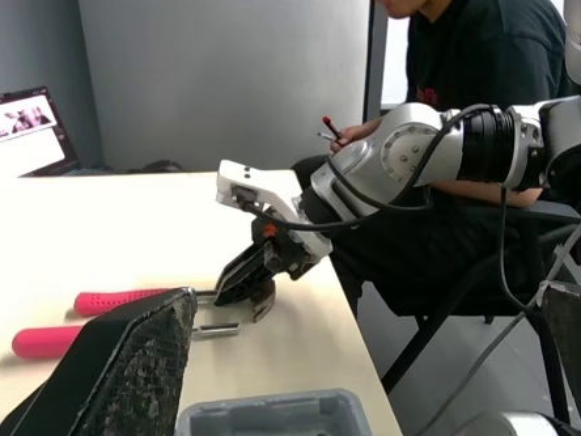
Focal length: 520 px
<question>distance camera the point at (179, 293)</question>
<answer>Around 9.6 cm.</answer>
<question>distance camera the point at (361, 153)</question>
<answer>Around 40.3 cm.</answer>
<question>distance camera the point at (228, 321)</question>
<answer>Around 44.0 cm.</answer>
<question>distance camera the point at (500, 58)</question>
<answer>Around 77.3 cm.</answer>
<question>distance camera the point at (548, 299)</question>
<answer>Around 10.1 cm.</answer>
